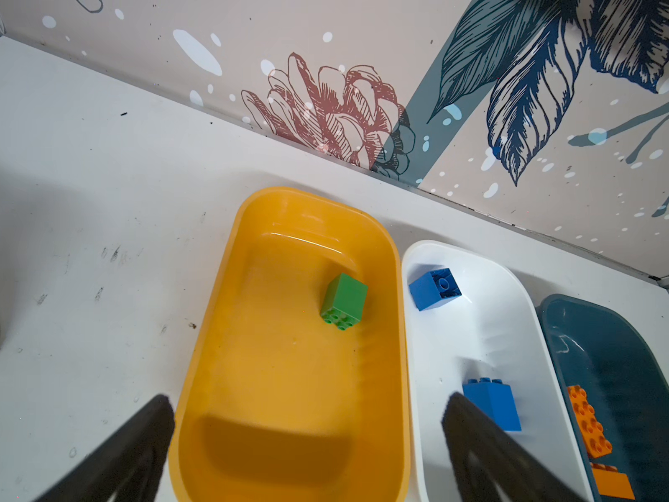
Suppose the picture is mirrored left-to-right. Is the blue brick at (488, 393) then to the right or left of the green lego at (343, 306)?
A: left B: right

A

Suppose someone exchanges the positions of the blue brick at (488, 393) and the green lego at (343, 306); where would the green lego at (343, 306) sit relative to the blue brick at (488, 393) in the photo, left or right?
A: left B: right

B

